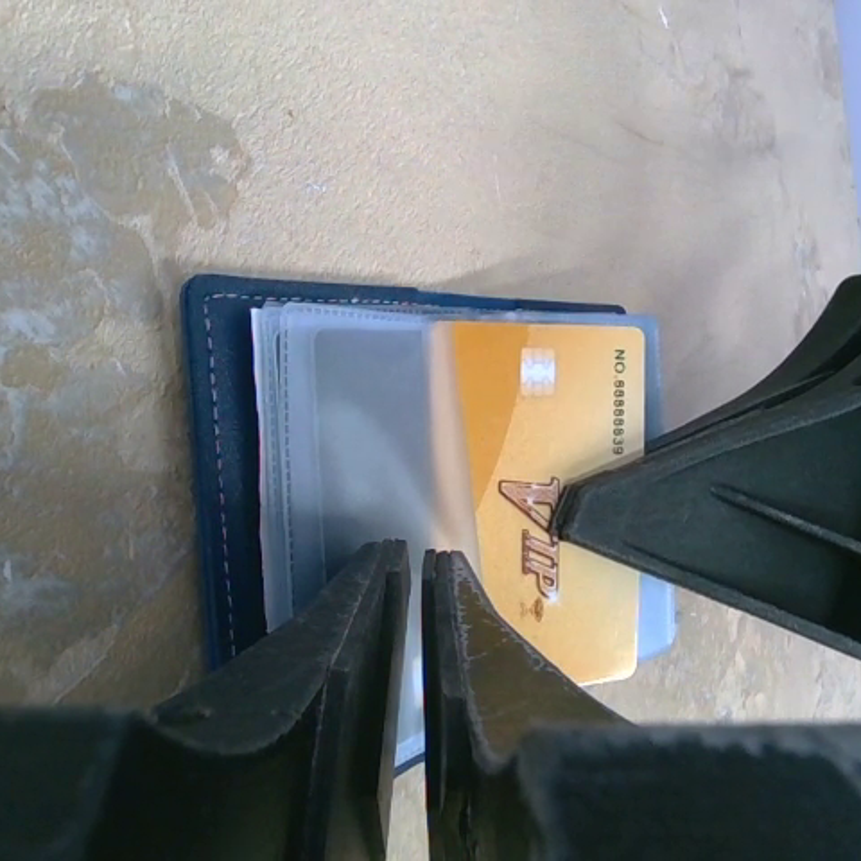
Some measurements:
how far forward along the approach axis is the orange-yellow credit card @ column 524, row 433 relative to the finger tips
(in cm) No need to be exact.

4cm.

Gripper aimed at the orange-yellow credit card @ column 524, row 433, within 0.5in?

no

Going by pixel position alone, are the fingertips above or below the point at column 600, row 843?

Above.

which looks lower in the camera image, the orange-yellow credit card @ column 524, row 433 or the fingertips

The fingertips.

